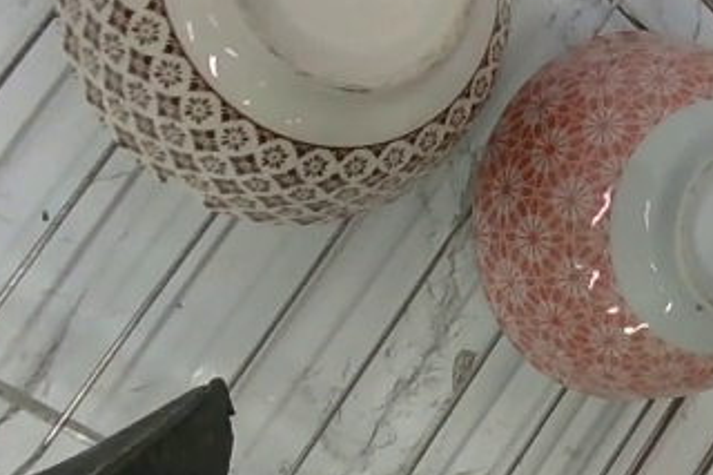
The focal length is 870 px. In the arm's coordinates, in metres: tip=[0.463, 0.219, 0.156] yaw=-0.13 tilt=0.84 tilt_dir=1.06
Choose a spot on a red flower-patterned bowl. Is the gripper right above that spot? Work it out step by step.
Red flower-patterned bowl: at (653, 201)
Going straight down, the gripper lands at: (313, 313)
Offset right in the image ≈ 0.073 m
Offset up in the image ≈ 0.035 m
Image right, in the arm's axes = (cos(yaw), sin(yaw)) = (cos(-0.13), sin(-0.13)) = (0.992, -0.130)
Image up, in the arm's axes = (-sin(yaw), cos(yaw)) = (0.130, 0.992)
Move = offset right · image right + offset up · image up = 0.073 · (0.992, -0.130) + 0.035 · (0.130, 0.992) = (0.077, 0.025) m
Target = tip + move = (0.463, 0.219) + (0.077, 0.025) = (0.540, 0.244) m
Distance to move = √(0.077² + 0.025²) = 0.081 m
Lined up (within 0.02 m)? 0.081 ≥ 0.02, so no
